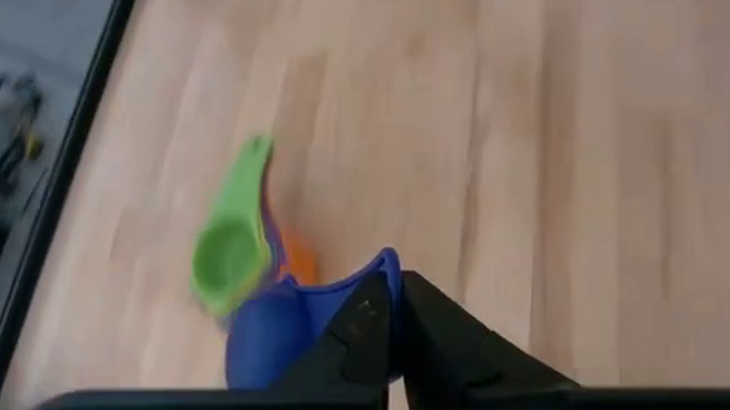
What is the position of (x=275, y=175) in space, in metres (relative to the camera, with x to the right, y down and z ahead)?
(-0.083, -0.027, 0.424)

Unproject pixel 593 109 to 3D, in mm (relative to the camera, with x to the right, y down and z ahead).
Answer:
(154, -65, 318)

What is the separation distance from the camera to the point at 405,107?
1.267ft

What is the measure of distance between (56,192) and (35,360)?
0.20 meters

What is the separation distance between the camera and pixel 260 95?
1.543ft

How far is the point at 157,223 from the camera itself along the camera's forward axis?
18.56 inches

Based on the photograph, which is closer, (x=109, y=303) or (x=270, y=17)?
(x=109, y=303)

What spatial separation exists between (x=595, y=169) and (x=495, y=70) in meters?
0.11

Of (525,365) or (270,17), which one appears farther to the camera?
(270,17)

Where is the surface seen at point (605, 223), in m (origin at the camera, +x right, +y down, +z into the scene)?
(0.149, 0.012, 0.289)

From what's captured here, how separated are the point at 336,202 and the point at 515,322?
0.17 meters

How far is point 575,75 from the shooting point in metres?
0.33

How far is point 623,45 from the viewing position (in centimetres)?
32.5

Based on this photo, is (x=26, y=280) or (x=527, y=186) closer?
(x=527, y=186)

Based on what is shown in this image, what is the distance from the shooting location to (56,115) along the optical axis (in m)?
2.45

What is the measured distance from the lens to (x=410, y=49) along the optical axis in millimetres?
405

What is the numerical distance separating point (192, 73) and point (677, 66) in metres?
0.47

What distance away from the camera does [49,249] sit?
0.54m

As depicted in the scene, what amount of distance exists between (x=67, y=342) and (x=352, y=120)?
14.79 inches

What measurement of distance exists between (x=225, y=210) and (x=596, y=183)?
257 mm

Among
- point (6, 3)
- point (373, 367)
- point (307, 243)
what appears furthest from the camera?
point (6, 3)

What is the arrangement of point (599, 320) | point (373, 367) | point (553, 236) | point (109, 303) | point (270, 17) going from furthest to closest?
1. point (270, 17)
2. point (109, 303)
3. point (553, 236)
4. point (599, 320)
5. point (373, 367)

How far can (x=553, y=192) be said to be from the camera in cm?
31.0
